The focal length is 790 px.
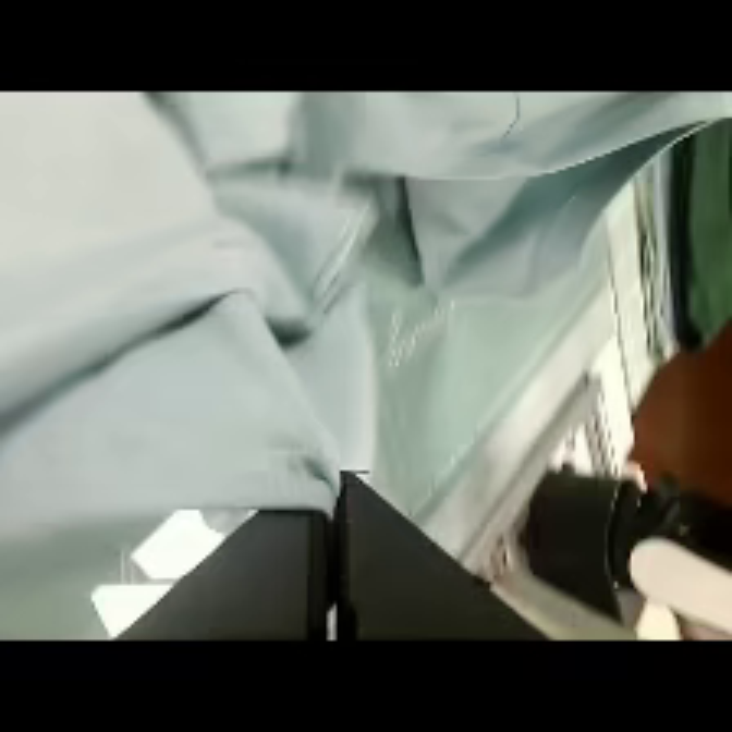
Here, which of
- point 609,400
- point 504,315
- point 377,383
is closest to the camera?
point 377,383

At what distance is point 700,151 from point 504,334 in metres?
0.499

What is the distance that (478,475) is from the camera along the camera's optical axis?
0.643m

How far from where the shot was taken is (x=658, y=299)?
973 mm

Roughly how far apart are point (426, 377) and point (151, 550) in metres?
0.263

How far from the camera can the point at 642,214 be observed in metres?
0.915

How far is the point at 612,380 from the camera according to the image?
2.844 feet

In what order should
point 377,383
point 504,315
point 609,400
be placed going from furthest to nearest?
1. point 609,400
2. point 504,315
3. point 377,383

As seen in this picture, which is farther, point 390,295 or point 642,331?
point 642,331

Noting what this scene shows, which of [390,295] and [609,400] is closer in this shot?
[390,295]

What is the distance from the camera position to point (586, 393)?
0.801 meters

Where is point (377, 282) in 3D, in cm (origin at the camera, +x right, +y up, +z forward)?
(2.4, 6.4, 52.0)

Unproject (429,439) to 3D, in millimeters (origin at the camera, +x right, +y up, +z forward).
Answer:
(66, -45, 584)

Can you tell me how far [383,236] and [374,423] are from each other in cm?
12.4

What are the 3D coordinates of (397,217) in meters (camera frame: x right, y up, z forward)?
(0.037, 0.108, 0.522)

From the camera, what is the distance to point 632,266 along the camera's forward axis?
0.898m

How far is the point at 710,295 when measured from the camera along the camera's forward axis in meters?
1.052

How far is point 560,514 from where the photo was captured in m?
0.659

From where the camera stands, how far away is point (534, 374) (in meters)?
0.714

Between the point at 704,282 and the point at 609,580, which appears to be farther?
the point at 704,282

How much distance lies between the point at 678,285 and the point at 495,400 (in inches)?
19.85

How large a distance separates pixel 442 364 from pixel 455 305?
0.047 metres

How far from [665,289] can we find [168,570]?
2.651ft
